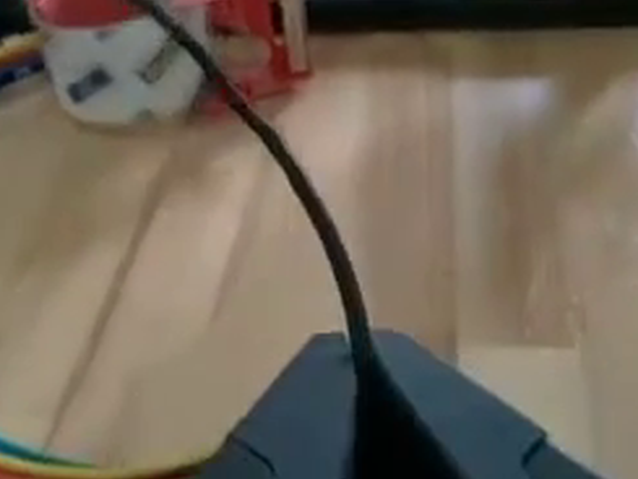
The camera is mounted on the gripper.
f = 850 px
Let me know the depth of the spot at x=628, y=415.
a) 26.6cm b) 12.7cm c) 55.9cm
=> a
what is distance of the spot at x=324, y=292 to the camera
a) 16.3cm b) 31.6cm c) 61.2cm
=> b
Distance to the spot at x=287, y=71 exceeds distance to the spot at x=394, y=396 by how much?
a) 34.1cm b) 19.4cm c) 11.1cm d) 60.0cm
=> a
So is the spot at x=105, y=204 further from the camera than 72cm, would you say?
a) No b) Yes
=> a
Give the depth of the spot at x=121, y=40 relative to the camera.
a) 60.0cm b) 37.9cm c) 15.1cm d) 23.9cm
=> b
